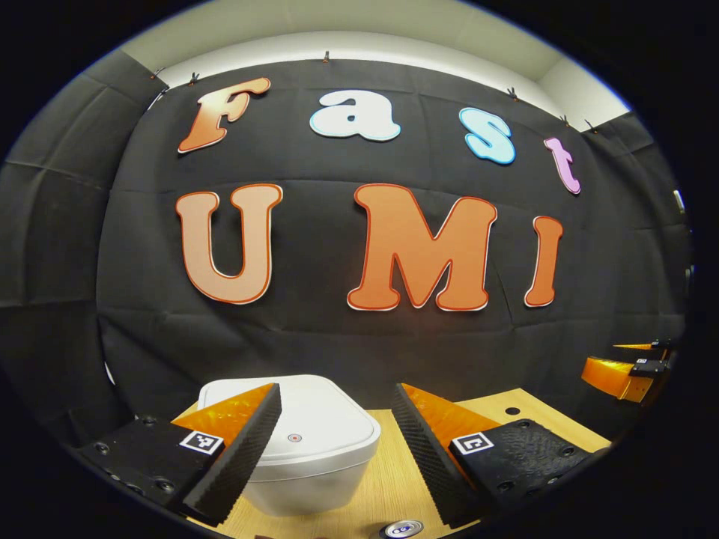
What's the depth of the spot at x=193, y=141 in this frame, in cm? 46.7 centimeters.
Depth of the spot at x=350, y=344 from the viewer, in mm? 585 millimeters.
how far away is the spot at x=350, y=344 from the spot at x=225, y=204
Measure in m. 0.511 meters.
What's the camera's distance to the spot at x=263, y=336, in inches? 22.3 inches.
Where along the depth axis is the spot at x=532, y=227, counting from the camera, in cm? 60.4 centimeters.
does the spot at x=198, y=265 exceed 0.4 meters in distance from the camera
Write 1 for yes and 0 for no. 1
